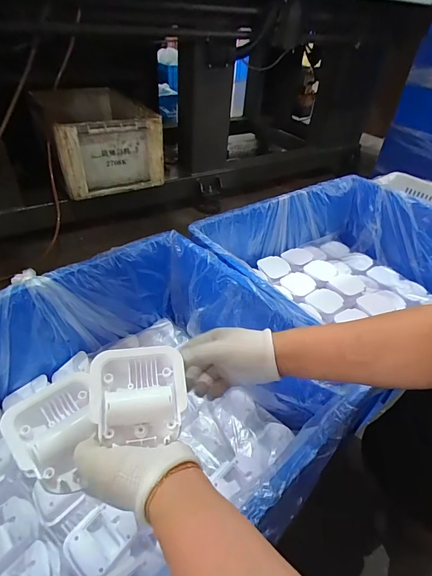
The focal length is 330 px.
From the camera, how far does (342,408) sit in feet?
1.504

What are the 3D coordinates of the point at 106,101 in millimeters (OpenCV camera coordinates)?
(-467, -795, 1414)

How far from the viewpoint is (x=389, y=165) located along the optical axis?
1.776 meters

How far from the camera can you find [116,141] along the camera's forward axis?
1131 mm

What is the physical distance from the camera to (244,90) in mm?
2123

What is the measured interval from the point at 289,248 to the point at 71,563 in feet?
3.087

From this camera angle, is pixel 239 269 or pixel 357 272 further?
pixel 357 272

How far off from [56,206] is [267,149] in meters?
1.724

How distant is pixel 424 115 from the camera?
1.524m

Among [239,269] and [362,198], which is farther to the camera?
[362,198]

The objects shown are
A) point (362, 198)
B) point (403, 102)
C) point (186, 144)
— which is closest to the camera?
point (362, 198)

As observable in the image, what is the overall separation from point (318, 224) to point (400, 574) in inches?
35.83

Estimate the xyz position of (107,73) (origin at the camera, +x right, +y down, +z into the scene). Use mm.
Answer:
(-388, -767, 1190)

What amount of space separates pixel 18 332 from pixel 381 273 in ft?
3.347

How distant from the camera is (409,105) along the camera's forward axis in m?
1.565

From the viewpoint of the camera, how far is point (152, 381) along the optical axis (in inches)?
13.47

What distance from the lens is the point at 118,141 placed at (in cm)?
113.7

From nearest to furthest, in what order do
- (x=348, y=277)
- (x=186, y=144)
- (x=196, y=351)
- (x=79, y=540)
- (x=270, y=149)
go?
(x=196, y=351) < (x=79, y=540) < (x=348, y=277) < (x=186, y=144) < (x=270, y=149)

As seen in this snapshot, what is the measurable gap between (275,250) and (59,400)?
831 millimetres

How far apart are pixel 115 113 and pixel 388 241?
50.53 inches

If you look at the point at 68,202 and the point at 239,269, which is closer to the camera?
the point at 239,269

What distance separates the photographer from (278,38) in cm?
125.0

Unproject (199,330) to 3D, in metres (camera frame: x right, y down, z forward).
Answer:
(-0.035, 0.089, 0.700)
